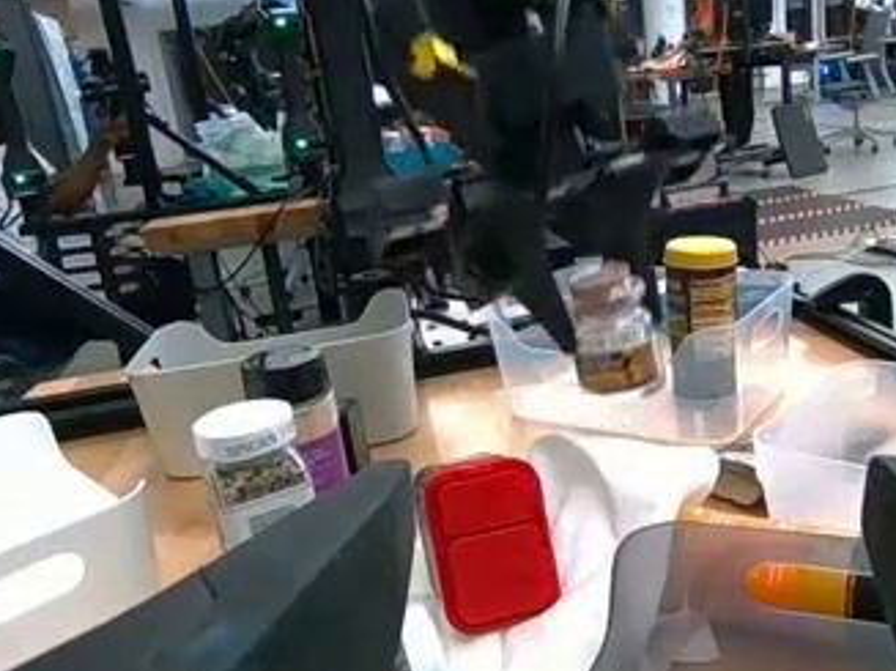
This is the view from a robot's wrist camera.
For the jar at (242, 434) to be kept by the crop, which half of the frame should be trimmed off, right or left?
right
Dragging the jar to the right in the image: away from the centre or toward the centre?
toward the centre
